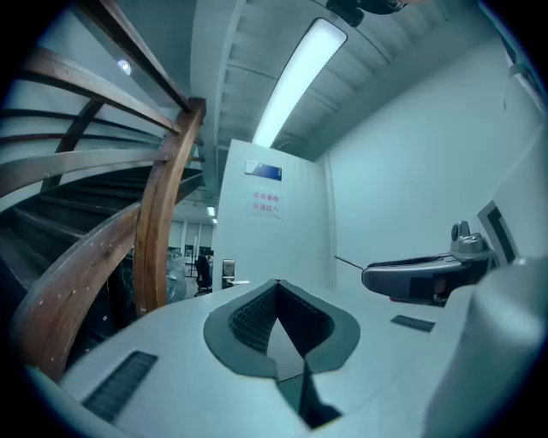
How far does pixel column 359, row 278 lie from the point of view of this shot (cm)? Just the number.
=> 73.1
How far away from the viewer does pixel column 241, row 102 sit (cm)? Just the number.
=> 99.4
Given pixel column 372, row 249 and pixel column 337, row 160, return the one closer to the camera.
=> pixel column 372, row 249
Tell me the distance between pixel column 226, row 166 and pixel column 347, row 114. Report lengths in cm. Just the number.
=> 115.8
